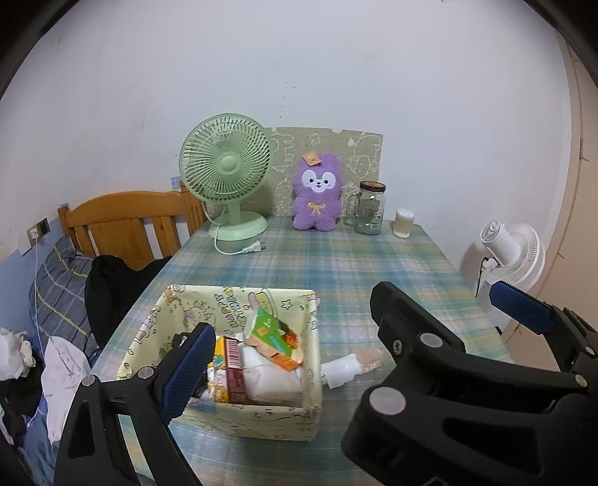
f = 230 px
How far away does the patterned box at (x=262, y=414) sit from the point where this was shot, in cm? 14.5 cm
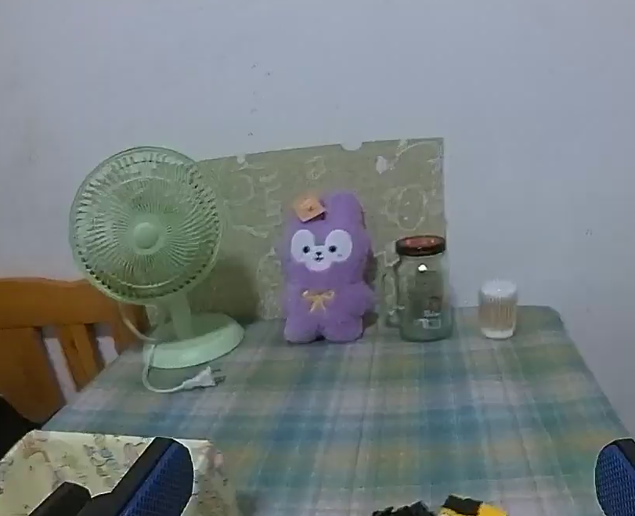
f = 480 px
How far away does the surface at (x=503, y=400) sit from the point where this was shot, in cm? 49.3 cm
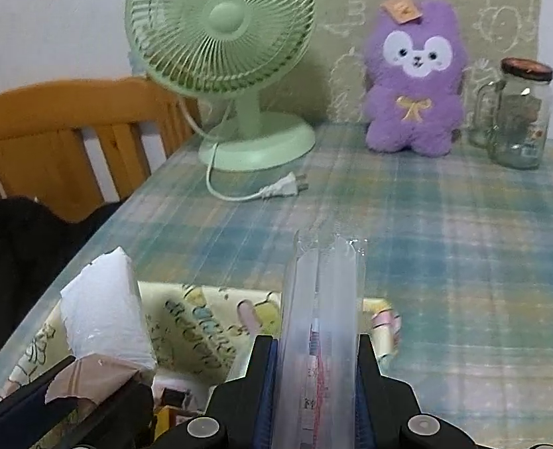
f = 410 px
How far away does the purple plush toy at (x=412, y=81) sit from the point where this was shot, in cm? 48.1 cm
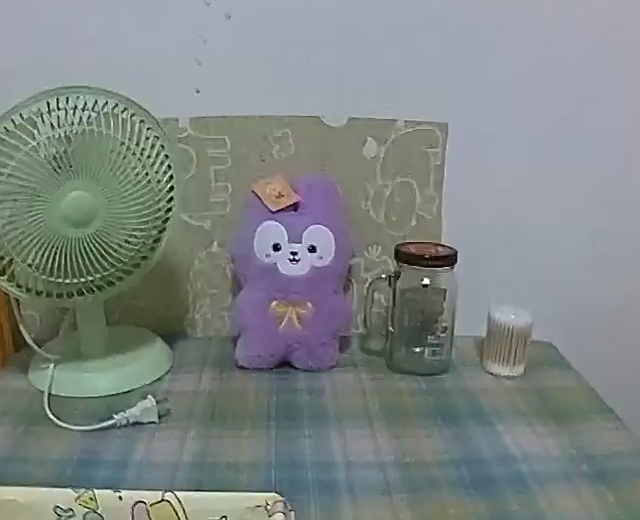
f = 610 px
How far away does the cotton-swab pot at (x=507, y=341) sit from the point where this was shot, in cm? 67.7 cm
